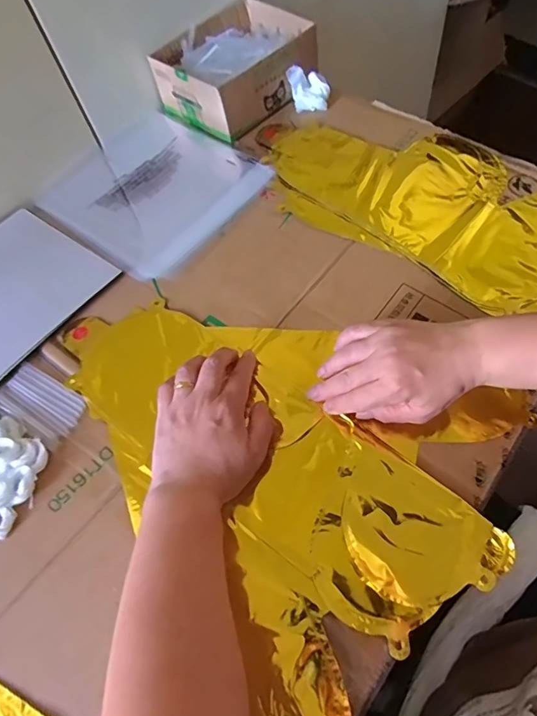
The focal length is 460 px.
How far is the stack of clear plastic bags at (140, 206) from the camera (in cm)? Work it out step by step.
Edge pixels: (37, 206), (273, 172)
Actual size ≈ 28.6 cm
Size in the image = √((273 - 37)² + (206 - 172)²) = 238 px
Depth = focal length × actual size / size in the image = 460 × 28.6 / 238 = 55.3 cm
